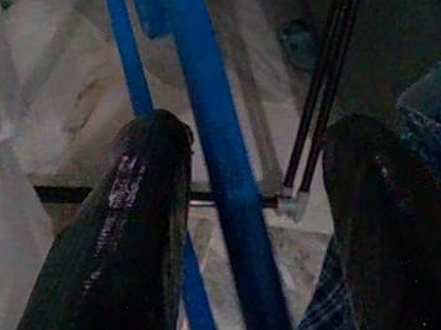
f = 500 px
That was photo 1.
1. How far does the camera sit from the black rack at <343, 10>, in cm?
The distance from the camera to the black rack at <343, 10> is 73.3 cm.
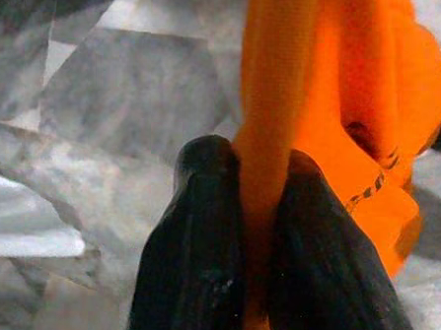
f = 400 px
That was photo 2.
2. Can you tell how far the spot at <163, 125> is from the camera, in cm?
The depth of the spot at <163, 125> is 85.8 cm.
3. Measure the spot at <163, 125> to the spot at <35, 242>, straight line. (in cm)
Measured point to point, the spot at <163, 125> and the spot at <35, 242> are 33.5 cm apart.
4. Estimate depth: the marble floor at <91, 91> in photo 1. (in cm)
The distance from the camera to the marble floor at <91, 91> in photo 1 is 93.4 cm.
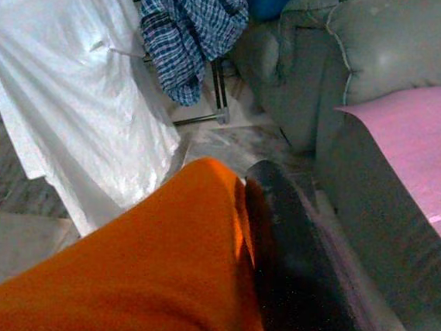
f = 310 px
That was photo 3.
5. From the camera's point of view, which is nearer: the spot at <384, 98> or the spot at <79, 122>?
The spot at <384, 98> and the spot at <79, 122> differ in depth, and the closer of them is the spot at <384, 98>.
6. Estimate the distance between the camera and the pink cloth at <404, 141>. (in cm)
The pink cloth at <404, 141> appears at a camera distance of 53.8 cm.
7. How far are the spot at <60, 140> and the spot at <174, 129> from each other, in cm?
Measured in 3D, the distance from the spot at <60, 140> to the spot at <174, 129> is 43.7 cm.
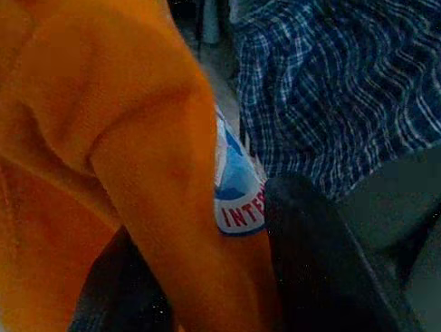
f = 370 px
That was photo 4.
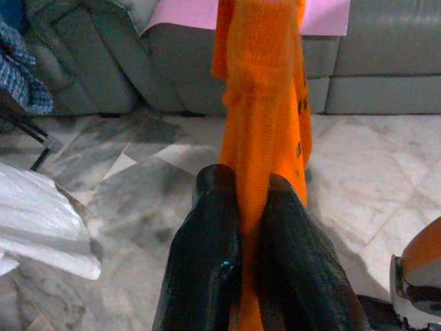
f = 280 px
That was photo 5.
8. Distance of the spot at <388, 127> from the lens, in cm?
The spot at <388, 127> sits 96.2 cm from the camera.
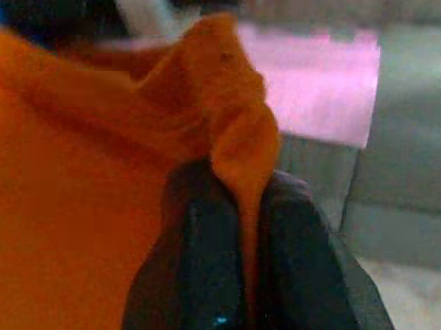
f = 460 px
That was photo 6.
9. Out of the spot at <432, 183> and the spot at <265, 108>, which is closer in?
The nearer to the camera, of the spot at <432, 183> and the spot at <265, 108>, is the spot at <265, 108>.
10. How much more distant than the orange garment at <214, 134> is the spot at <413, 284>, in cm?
The additional distance from the camera to the spot at <413, 284>, beyond the orange garment at <214, 134>, is 90.4 cm.
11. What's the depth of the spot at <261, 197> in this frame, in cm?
The distance from the camera to the spot at <261, 197> is 7.2 cm.
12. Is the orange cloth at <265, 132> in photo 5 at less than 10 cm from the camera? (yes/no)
yes
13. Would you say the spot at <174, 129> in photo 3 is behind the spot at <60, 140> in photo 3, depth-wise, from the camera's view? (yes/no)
yes
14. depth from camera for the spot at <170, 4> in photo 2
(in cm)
Looking through the camera, the spot at <170, 4> in photo 2 is about 90.4 cm away.
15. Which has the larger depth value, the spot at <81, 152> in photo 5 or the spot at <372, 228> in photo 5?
Seen from the camera, of the spot at <81, 152> in photo 5 and the spot at <372, 228> in photo 5 the further one is the spot at <81, 152> in photo 5.
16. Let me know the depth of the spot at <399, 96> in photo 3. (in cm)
The distance between the lens and the spot at <399, 96> in photo 3 is 59.9 cm.
